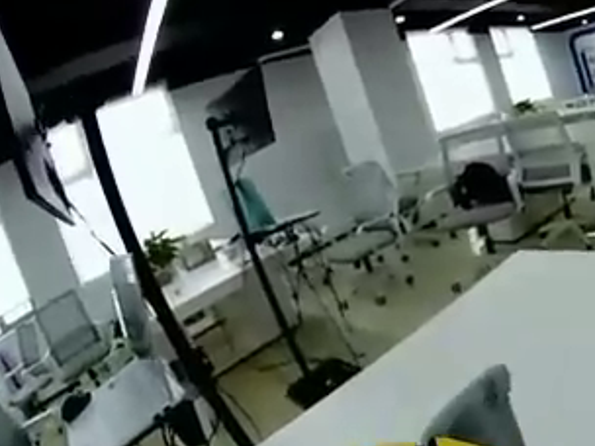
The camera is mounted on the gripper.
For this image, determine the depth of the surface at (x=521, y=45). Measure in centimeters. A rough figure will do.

Maybe 498 cm.

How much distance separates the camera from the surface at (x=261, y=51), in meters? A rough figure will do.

Maybe 5.04 m.

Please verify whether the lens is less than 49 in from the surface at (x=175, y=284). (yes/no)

No

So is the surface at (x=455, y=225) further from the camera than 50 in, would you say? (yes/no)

Yes

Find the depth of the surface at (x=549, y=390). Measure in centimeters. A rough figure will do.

Looks like 45 cm.

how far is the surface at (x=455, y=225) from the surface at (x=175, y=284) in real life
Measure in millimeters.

It's about 1836 mm.

